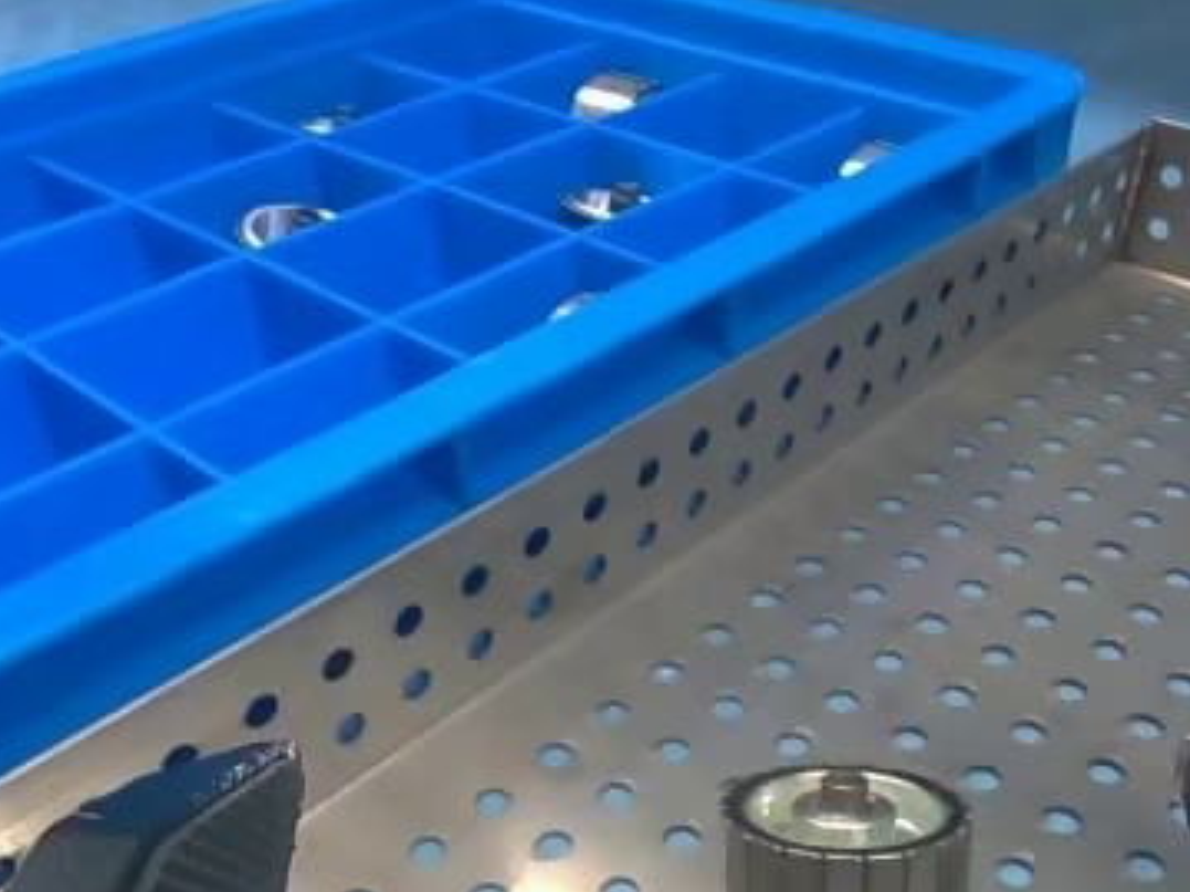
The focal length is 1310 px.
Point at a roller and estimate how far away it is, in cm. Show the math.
Position in the image: (843, 873)
Opposite edges: (724, 885), (966, 885)
Size in the image = 966 - 724 = 242 px
True size ≈ 3.7 cm
Distance = focal length × true size / size in the image = 1310 × 3.7 / 242 = 20.0 cm
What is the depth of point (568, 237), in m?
0.34
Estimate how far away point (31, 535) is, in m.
0.26
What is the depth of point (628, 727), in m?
0.26
